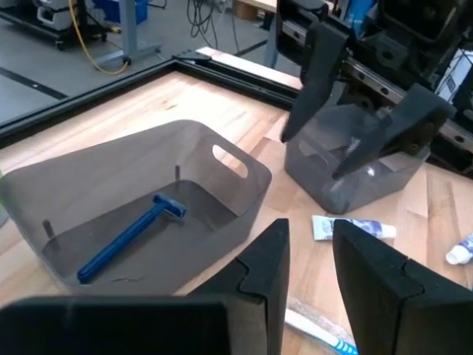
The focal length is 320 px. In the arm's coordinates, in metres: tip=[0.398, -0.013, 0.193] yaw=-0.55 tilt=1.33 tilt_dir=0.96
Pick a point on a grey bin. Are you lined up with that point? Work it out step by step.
Grey bin: pixel (128, 237)
Going straight down, the gripper lands: below the image
Offset right in the image ≈ -0.119 m
Offset up in the image ≈ 0.139 m
Image right, in the arm's axes = (cos(yaw), sin(yaw)) = (cos(-0.55), sin(-0.55)) = (0.853, -0.523)
Image up, in the arm's axes = (-sin(yaw), cos(yaw)) = (0.523, 0.853)
Move = offset right × image right + offset up × image up = -0.119 × (0.853, -0.523) + 0.139 × (0.523, 0.853) = (-0.029, 0.181) m
Target = tip + move = (0.398, -0.013) + (-0.029, 0.181) = (0.369, 0.168) m
Length of the move = √((-0.029)² + 0.181²) = 0.183 m
Lined up (within 0.02 m)? 0.183 ≥ 0.02, so no
